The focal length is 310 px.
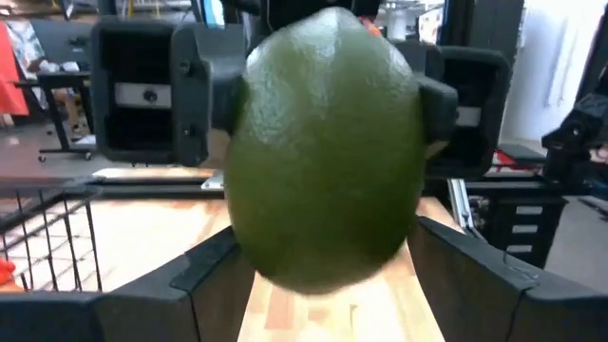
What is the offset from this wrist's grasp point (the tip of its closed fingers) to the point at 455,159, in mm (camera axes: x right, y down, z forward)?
(65, -26, 46)

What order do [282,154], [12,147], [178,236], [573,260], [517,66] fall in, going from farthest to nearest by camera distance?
1. [12,147]
2. [517,66]
3. [573,260]
4. [178,236]
5. [282,154]

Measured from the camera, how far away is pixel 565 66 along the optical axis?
3272mm

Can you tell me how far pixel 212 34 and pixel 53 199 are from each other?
0.643 metres

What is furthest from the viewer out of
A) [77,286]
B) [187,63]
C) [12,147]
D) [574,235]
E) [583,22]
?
[12,147]

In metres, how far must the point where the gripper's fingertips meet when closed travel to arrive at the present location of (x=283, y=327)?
0.240

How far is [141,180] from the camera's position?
2.124 ft

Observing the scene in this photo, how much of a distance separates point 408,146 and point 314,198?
2.5 centimetres

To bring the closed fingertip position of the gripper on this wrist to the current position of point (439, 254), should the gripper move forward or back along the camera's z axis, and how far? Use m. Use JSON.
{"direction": "back", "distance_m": 0.024}

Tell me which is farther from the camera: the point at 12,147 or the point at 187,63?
the point at 12,147

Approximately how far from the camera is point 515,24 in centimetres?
334.0

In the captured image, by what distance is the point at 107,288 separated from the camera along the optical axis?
0.365m

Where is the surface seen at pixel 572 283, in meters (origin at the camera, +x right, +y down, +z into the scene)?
(0.053, 0.022, 0.061)

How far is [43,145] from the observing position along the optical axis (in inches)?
152.68

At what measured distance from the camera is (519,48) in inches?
138.73

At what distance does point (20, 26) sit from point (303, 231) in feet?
19.185

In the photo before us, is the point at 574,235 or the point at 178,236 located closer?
the point at 178,236

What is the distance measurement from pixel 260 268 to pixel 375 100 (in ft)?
0.169

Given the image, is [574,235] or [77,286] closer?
[77,286]

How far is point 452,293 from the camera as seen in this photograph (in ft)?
0.261

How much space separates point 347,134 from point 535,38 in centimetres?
444.7

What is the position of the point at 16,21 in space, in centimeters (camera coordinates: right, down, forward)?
(-382.5, -201.1, 403.5)

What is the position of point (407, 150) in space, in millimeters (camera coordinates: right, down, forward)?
(23, -5, 72)

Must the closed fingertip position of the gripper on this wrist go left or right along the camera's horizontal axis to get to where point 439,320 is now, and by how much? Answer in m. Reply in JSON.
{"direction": "right", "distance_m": 0.028}

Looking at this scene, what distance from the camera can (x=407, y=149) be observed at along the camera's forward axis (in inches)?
2.82

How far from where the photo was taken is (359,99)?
67 millimetres

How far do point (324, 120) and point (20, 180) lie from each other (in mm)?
3977
